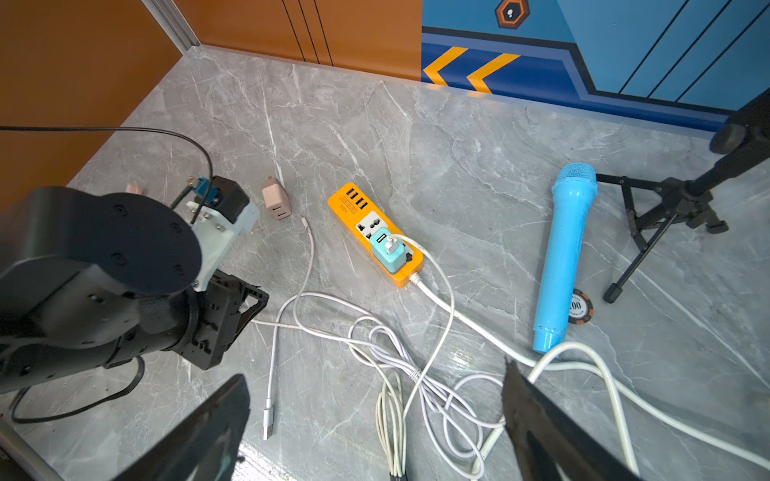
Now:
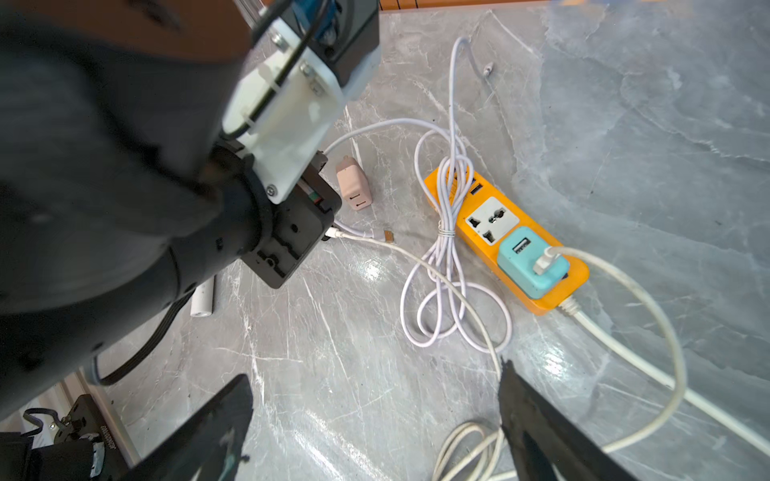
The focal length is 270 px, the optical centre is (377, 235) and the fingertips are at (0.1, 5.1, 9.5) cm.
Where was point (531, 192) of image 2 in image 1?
[400, 209]
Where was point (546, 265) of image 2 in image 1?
[390, 246]
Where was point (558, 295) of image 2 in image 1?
[406, 271]
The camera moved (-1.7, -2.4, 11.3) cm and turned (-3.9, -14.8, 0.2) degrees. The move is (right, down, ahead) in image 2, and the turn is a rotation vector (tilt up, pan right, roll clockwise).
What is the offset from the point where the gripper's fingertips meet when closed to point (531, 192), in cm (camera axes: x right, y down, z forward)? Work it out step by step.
In image 1: (400, 209)
Lens distortion: small
Without the rotation = (400, 209) rotated by (3.9, 14.8, -0.2) degrees = (474, 188)
Shift in x = 474 − 531 = -57 px
Pixels from centre = 474 − 377 = 97 px
Depth = (focal length × move right − pixels from centre × move ahead) ÷ shift = (270 × (-1.7) − 97 × 11.3) ÷ (-57) = (-459 − 1096.1) ÷ (-57) = -1555.1 ÷ (-57) = 27.3 cm
Right of the camera ≈ 15.6 cm
Down from the camera ≈ -4.0 cm
Offset = (right, down, depth) − fingertips = (15.6, -4.0, 27.3) − (0.1, 5.1, 9.5) = (15.5, -9.1, 17.8) cm
Would the fingertips close on that exact spot? no
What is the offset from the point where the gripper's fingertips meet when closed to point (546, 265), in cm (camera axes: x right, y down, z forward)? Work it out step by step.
In image 1: (390, 246)
Lens distortion: small
Without the rotation = (390, 246) rotated by (3.9, 14.8, -0.2) degrees = (462, 227)
Shift in x = 462 − 546 = -84 px
Pixels from centre = 462 − 377 = 85 px
Depth = (focal length × move right − pixels from centre × move ahead) ÷ shift = (270 × (-1.7) − 85 × 11.3) ÷ (-84) = (-459 − 960.5) ÷ (-84) = -1419.5 ÷ (-84) = 16.9 cm
Right of the camera = (x − centre x) × depth ÷ focal length = (546 − 377) × 16.9 ÷ 270 = 10.6 cm
Down from the camera = (y − centre y) × depth ÷ focal length = (265 − 235) × 16.9 ÷ 270 = 1.9 cm
Offset = (right, down, depth) − fingertips = (10.6, 1.9, 16.9) − (0.1, 5.1, 9.5) = (10.5, -3.2, 7.4) cm
Would the fingertips close on that exact spot? no
